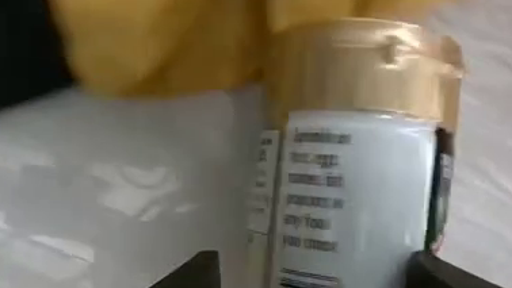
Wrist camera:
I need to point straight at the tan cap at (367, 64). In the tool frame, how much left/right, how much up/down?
right by 1.3 cm and up by 4.7 cm

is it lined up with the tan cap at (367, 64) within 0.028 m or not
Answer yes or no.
no

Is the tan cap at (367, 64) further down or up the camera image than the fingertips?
up

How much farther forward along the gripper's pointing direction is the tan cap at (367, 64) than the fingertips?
1.9 cm

